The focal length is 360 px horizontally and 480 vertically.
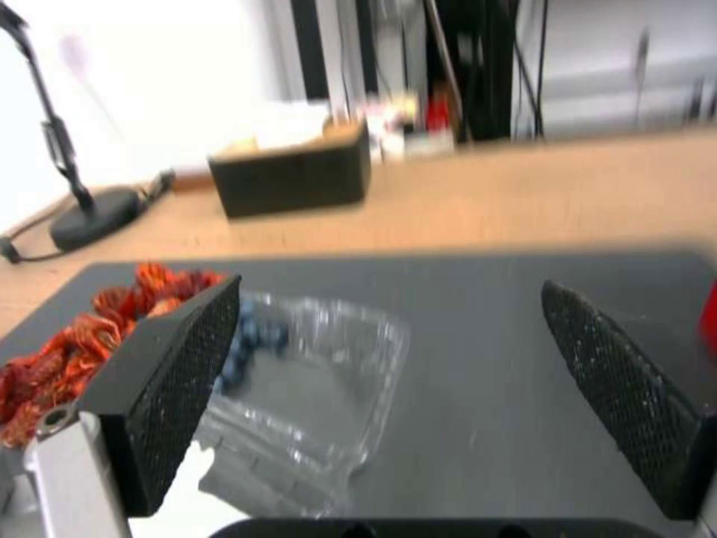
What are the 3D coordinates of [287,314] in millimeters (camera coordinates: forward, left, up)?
(373, 75, -31)

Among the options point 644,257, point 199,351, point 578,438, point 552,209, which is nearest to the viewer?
point 199,351

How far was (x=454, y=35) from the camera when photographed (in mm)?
2272

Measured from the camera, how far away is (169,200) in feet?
2.27

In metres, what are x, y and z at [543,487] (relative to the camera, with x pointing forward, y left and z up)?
(0.227, -0.115, -0.100)

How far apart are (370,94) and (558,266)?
3.318ft

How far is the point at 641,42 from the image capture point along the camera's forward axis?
227.7 centimetres

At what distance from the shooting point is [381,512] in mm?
232

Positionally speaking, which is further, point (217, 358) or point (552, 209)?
point (552, 209)

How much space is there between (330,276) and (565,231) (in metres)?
0.27

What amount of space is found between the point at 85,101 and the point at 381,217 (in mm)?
655

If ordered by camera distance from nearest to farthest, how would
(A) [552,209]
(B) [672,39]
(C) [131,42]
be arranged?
1. (A) [552,209]
2. (C) [131,42]
3. (B) [672,39]

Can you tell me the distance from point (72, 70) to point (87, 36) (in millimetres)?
73

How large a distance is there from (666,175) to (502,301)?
0.29m

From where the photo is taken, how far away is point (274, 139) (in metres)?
0.54

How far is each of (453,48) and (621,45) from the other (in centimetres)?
107.8

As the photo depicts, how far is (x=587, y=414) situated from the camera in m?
0.26

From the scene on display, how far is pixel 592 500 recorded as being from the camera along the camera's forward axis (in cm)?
21.7

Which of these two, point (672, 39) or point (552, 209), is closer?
point (552, 209)

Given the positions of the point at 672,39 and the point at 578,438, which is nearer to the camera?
the point at 578,438

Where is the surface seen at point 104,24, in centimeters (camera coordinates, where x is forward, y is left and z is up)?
(64.3, 46.0, 33.9)

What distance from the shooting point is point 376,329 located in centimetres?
34.7

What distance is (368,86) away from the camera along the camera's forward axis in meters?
1.24
